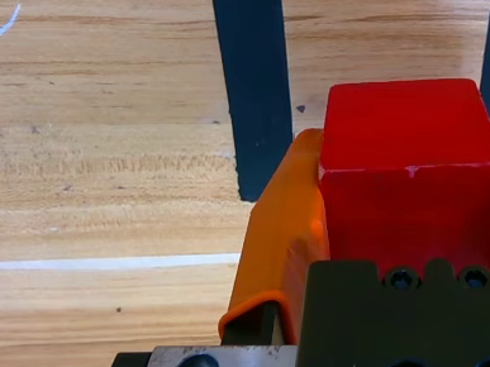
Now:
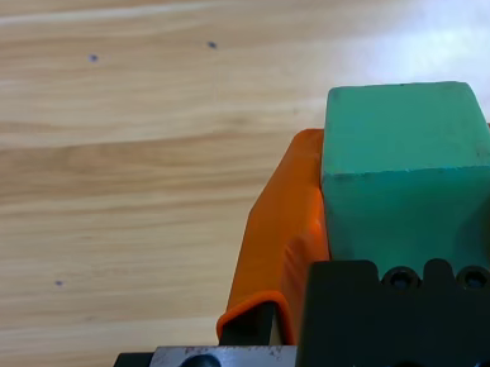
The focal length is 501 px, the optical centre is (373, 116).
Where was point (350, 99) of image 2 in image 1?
moved
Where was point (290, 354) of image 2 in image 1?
on the gripper
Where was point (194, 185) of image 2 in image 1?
out of view
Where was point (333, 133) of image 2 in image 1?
moved
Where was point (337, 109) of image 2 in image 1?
moved
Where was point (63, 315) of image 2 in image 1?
out of view
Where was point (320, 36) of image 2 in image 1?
out of view
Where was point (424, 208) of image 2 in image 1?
moved
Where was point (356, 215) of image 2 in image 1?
moved
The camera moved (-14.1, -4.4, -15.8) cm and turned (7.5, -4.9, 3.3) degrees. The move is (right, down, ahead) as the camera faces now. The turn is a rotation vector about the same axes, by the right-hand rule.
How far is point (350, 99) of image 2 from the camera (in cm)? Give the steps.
Same point in image 1: it moved, so can't triangulate
Depth: about 13.1 cm
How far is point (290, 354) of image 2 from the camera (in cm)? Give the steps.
Same point in image 1: it moves with the camera, so can't triangulate
Depth: about 7.6 cm
